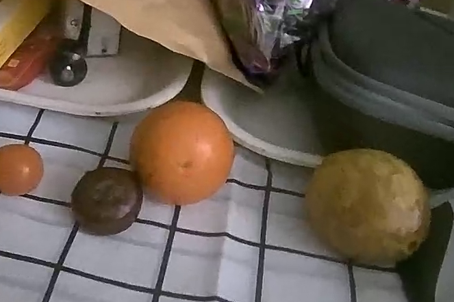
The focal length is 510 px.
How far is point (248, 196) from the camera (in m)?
0.277
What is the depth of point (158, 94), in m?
0.303
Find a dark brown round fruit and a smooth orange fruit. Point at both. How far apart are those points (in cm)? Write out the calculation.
Dark brown round fruit: pixel (105, 200), depth ≈ 23.7 cm
Smooth orange fruit: pixel (181, 148), depth ≈ 23.7 cm
Difference across the image ≈ 4.3 cm
Depth difference = 23.7 - 23.7 = 0.0 cm
Total distance = √(difference across the image² + depth difference²) = √(4.3² + 0.0²) = 4.3 cm
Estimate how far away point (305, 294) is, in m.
0.235
